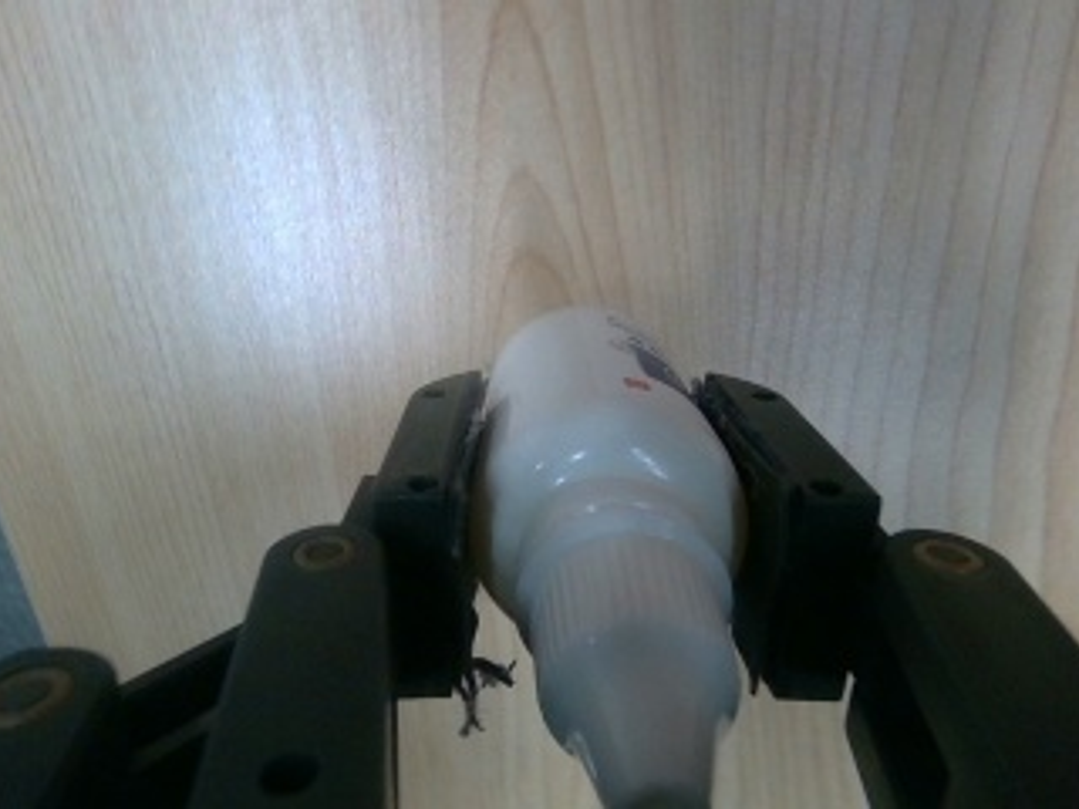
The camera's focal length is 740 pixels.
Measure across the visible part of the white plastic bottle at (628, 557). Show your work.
True size ≈ 2.9 cm
Endpoints: (477, 557), (736, 557)
Size in pixels = 736 - 477 = 259 px
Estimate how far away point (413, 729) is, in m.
0.187
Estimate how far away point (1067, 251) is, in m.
0.146
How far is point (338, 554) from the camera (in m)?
0.072
